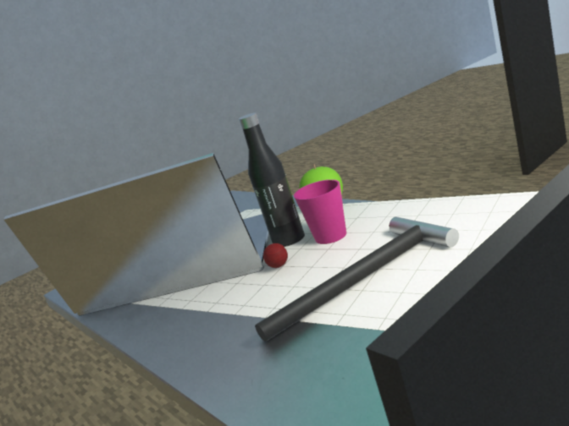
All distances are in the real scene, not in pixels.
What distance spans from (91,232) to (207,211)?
18.9cm

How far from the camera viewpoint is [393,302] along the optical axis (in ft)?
2.194

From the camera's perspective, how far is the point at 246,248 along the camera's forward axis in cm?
83.2

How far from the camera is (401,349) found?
0.267 metres

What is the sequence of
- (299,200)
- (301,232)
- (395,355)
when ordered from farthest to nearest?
(301,232) → (299,200) → (395,355)

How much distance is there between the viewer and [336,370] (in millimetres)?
580

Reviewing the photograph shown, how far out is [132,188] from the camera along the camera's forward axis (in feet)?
2.508

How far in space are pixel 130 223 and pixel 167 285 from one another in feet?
0.440

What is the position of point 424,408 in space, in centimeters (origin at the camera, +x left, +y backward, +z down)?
(-7.2, -27.9, 10.1)

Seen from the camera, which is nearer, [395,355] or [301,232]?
[395,355]

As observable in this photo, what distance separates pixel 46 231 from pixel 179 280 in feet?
0.737

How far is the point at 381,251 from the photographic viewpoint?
2.455ft

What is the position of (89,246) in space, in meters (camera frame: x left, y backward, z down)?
(0.310, -0.824, 0.053)

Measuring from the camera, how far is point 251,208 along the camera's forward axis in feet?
3.831

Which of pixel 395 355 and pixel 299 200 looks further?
pixel 299 200

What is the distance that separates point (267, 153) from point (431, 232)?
0.950 ft

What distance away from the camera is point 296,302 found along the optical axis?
68.6cm
